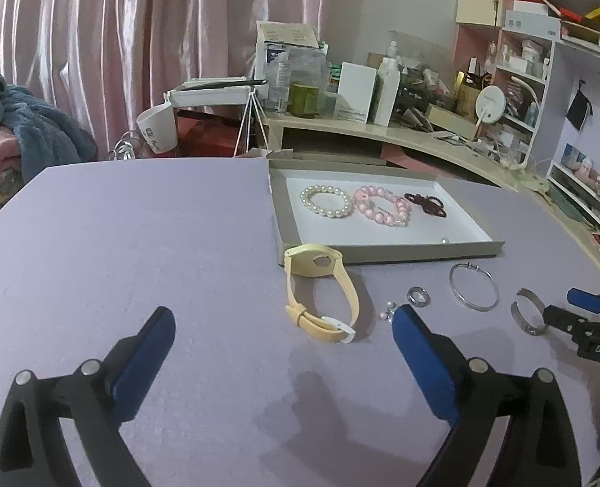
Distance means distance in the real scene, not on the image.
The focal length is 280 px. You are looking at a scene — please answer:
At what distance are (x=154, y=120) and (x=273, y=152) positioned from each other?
0.313 m

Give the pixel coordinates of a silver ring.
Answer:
[418,297]

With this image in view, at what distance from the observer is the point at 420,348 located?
8.7cm

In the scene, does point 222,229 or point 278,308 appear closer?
point 278,308

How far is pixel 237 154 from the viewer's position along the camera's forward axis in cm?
69.1

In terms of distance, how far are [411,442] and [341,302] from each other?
131mm

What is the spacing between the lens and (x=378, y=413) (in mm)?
156

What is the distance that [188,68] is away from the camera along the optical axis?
2.710 ft

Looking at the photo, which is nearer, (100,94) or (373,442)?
(373,442)

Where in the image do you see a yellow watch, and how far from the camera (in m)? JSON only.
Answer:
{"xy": [321, 289], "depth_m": 0.240}

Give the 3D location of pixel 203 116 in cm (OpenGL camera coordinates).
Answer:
(-29.6, 39.2, -75.3)

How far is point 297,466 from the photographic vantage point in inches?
4.89

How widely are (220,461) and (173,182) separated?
34.6cm

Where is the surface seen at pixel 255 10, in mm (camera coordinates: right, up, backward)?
(-153, 877, -754)

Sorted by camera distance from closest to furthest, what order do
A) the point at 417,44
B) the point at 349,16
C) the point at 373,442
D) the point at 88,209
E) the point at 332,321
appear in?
the point at 373,442 → the point at 332,321 → the point at 88,209 → the point at 349,16 → the point at 417,44

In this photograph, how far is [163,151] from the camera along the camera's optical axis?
1.946 ft

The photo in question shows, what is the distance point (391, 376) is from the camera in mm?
179

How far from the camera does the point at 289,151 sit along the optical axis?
2.360 ft

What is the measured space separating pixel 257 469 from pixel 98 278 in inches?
8.34
